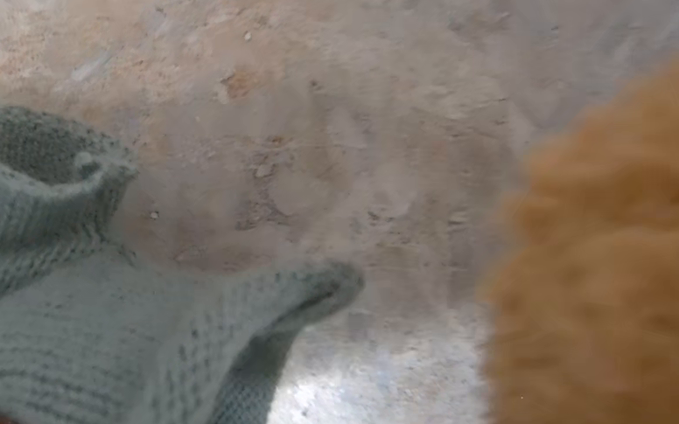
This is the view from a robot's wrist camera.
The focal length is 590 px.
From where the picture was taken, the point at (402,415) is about 19.0cm away.
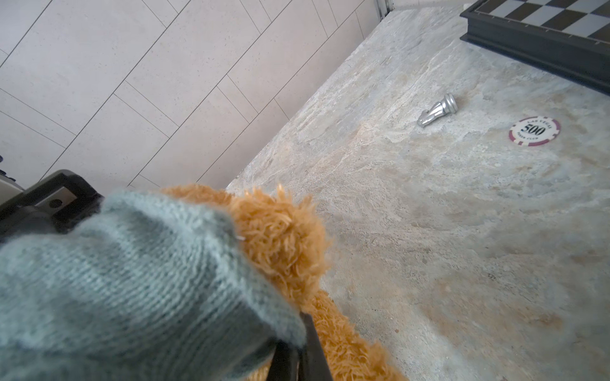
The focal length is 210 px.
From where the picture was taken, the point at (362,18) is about 60.0cm away.
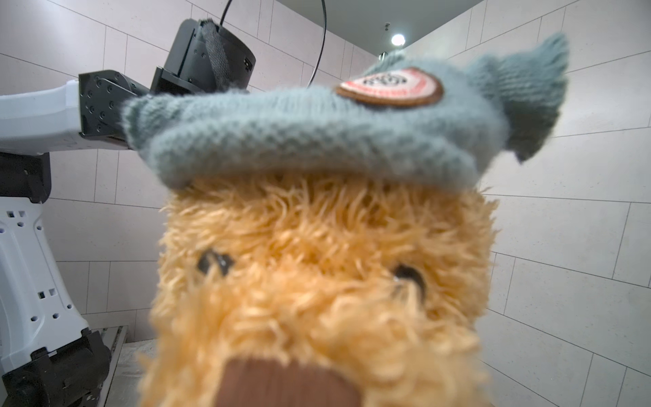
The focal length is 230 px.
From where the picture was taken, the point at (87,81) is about 21.8cm away.
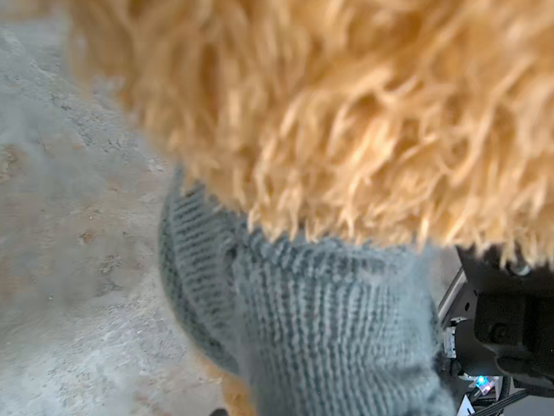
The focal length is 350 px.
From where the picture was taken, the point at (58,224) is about 24.5cm away.
